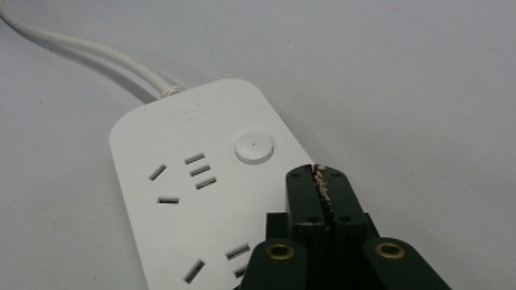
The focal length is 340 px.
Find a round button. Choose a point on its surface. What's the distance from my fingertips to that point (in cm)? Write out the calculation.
Where the fingertips would meet: at (309, 179), depth ~ 11.2 cm
Round button: at (254, 146), depth ~ 12.9 cm
Ahead = object depth - fingertip depth = 12.9 - 11.2 = 1.7 cm
Right of the fingertips ~ -2.0 cm
Down from the fingertips ~ -1.1 cm
Distance = sqrt(ahead**2 + right**2 + down**2) = sqrt(1.7**2 + (-2.0)**2 + (-1.1)**2) = 2.8 cm
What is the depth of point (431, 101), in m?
0.190
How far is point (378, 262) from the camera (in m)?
0.063
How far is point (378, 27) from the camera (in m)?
0.235
